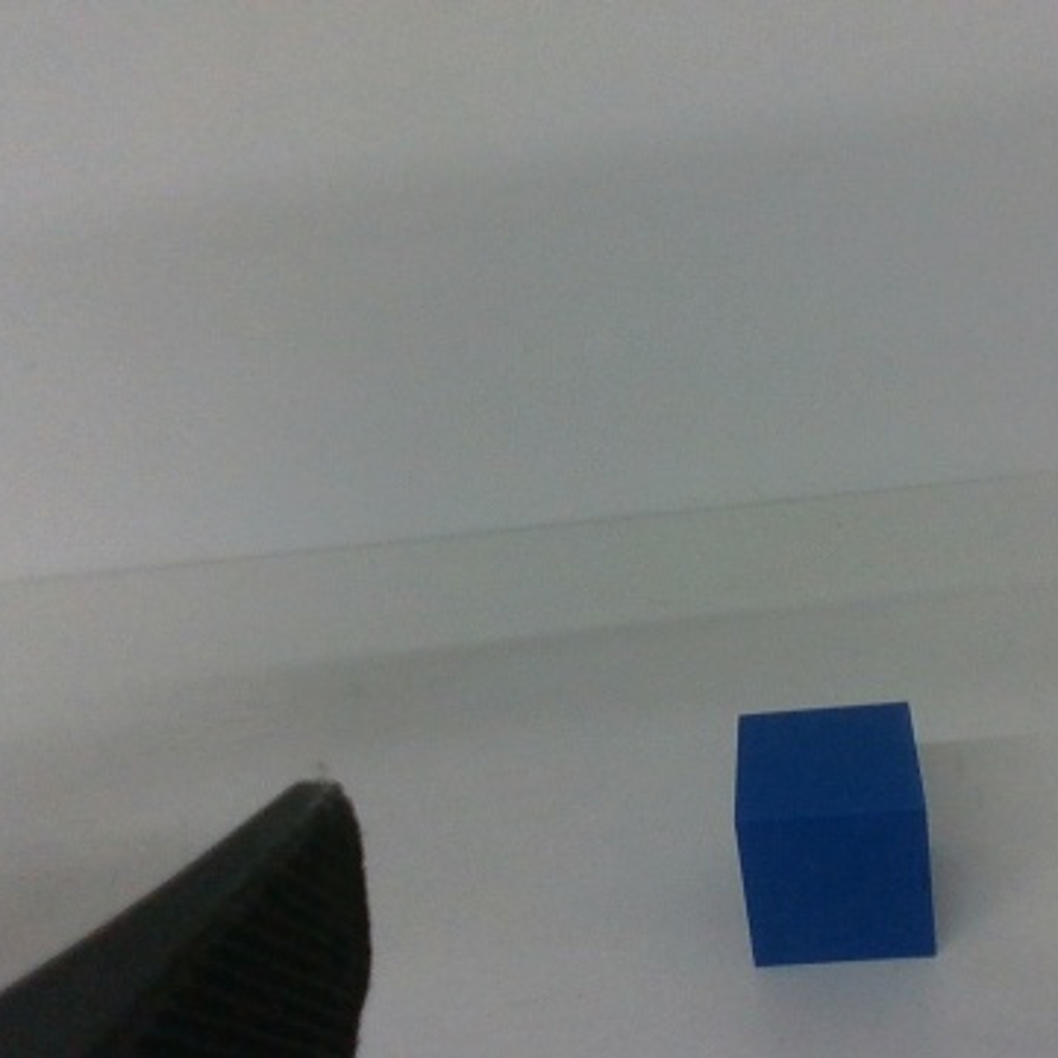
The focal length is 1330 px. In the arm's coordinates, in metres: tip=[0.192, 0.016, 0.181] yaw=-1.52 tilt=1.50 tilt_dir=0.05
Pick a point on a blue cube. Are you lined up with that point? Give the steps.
Blue cube: at (836, 836)
Where the gripper would land if lowered straight down: below the picture
Gap right in the picture ≈ 0.017 m
Gap up in the picture ≈ 0.183 m
Picture right, in the arm's axes = (cos(yaw), sin(yaw)) = (cos(-1.52), sin(-1.52)) = (0.051, -0.999)
Picture up, in the arm's axes = (-sin(yaw), cos(yaw)) = (0.999, 0.051)
Move = gap right × picture right + gap up × picture up = 0.017 × (0.051, -0.999) + 0.183 × (0.999, 0.051) = (0.184, -0.008) m
Target = tip + move = (0.192, 0.016) + (0.184, -0.008) = (0.376, 0.008) m
Length of the move = √(0.184² + (-0.008)²) = 0.184 m
Lined up (within 0.02 m)? 0.184 ≥ 0.02, so no
